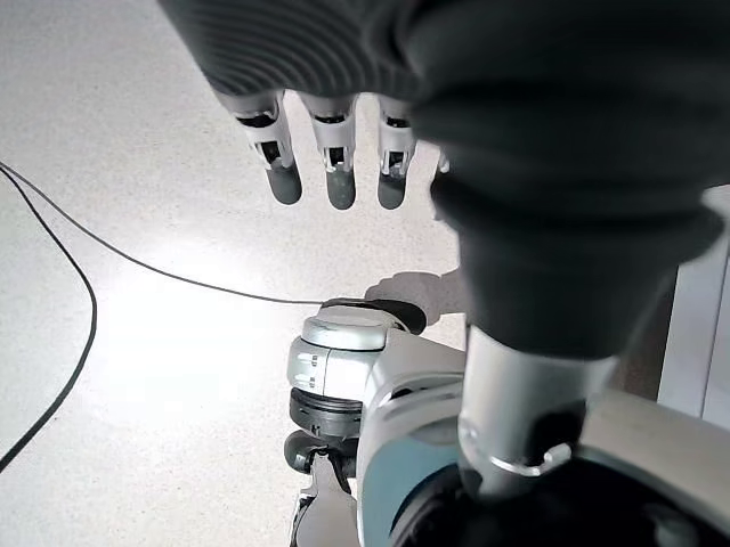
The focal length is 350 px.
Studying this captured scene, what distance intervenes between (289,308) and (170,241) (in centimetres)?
23.7

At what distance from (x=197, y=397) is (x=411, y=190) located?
53.7 centimetres

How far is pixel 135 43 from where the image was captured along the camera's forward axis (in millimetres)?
602

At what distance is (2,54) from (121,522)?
33.47 inches

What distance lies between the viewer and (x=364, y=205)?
63.1 cm

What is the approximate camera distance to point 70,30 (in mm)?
595

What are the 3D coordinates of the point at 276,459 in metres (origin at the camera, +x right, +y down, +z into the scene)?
(-0.152, 0.291, 0.640)

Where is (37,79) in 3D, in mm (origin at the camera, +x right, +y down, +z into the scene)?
(-552, -381, 596)

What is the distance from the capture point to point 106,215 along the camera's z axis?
61.0 cm

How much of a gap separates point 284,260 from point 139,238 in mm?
252

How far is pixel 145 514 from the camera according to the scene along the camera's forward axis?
25.13 inches

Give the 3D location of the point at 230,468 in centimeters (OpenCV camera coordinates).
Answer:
(-23.5, 30.6, 63.8)

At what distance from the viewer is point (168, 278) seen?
618 mm

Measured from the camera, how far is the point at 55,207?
1.993 feet

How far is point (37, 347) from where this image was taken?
0.613 meters

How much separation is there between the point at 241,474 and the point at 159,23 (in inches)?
31.80

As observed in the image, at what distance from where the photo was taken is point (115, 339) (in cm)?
62.0

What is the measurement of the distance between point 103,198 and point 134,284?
155mm
